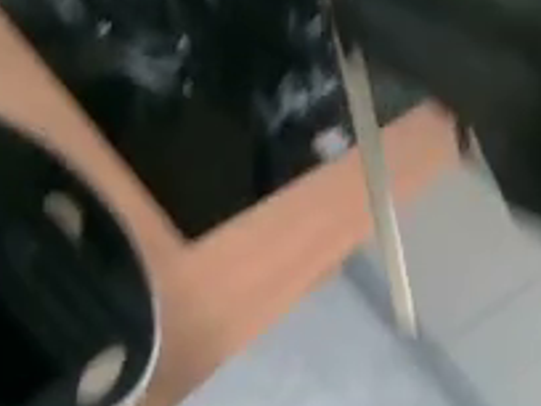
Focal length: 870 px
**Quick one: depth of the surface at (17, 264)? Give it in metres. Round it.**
0.31m

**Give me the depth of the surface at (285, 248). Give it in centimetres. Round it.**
85cm

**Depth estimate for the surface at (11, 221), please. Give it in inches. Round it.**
13in

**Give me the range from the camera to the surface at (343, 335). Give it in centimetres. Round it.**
226cm

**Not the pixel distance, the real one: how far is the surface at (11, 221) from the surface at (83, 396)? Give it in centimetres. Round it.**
7cm

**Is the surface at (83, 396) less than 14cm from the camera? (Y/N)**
N

